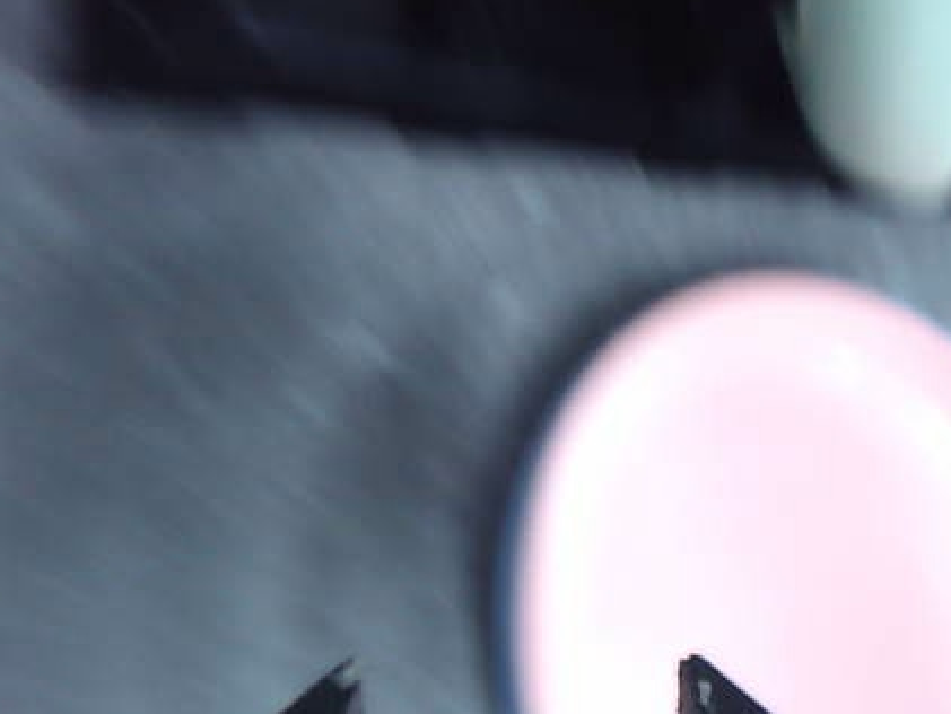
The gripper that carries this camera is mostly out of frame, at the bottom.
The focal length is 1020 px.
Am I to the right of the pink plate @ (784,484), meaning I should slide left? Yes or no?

No

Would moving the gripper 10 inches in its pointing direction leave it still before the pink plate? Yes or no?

No

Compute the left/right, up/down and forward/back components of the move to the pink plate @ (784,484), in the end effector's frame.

Right by 2.9 inches, then down by 1.7 inches, then forward by 6.7 inches

